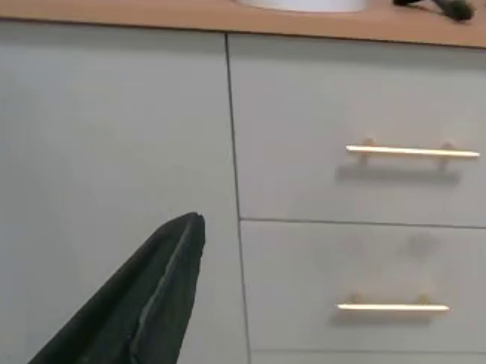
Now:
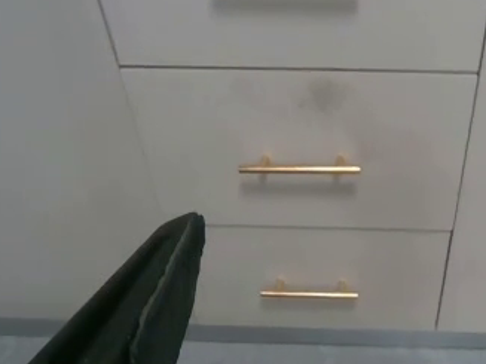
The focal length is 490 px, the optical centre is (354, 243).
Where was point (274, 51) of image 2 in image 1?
[383, 211]
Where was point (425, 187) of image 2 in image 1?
out of view
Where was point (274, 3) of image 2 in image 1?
[391, 176]
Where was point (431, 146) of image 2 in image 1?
out of view
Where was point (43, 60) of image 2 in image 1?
[171, 213]
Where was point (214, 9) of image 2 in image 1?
[338, 179]
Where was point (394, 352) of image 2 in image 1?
out of view
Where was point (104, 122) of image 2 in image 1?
[214, 264]
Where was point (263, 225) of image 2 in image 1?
[344, 351]
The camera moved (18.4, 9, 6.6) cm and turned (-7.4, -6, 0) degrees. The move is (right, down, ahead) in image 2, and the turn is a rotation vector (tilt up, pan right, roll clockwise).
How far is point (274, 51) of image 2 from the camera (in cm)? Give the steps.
Same point in image 1: (383, 211)
Lens distortion: small
With the camera's turn undone = (383, 211) rotated by (7.4, 6, 0) degrees = (436, 146)
Parallax in x = 436 - 274 = 162 px
Pixels from centre = 436 - 354 = 82 px
Depth = (focal length * move right - pixels from centre * move ahead) / parallax = (490 * 18.4 - 82 * 6.6) / 162 = (9016 - 541.2) / 162 = 8474.8 / 162 = 52.3 cm
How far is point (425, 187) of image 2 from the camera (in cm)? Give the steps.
Same point in image 1: out of view, so can't triangulate
Depth ~ 62.2 cm
